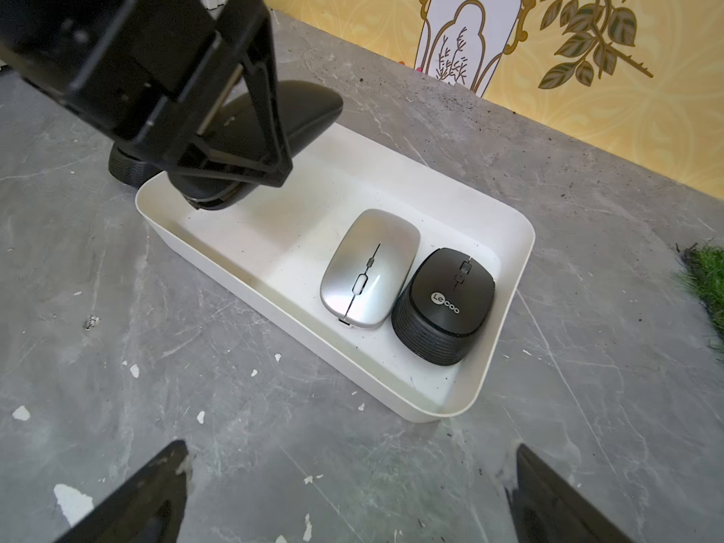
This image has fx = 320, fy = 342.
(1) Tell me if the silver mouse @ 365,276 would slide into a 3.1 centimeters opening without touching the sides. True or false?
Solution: False
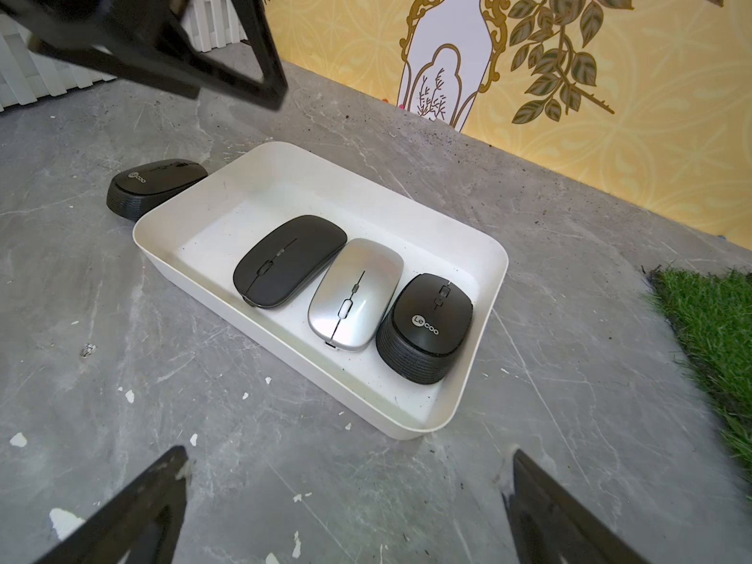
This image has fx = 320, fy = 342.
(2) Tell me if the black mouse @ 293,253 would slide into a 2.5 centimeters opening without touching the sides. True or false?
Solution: False
